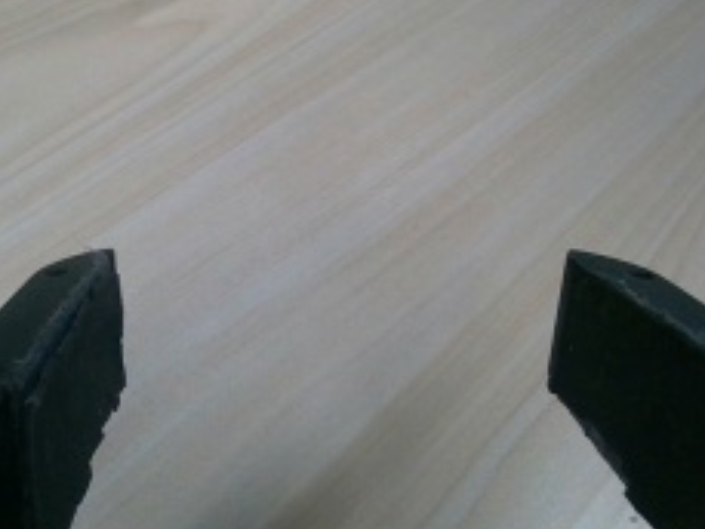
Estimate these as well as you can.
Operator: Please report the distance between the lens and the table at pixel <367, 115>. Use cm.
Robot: 20.9 cm.
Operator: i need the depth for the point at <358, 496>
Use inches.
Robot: 5.8 in.
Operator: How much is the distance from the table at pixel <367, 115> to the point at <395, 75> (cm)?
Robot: 2.1 cm.
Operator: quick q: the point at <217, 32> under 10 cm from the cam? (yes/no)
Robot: No.
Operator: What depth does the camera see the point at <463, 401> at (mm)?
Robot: 165 mm.
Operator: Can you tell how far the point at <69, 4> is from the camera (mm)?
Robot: 214 mm.
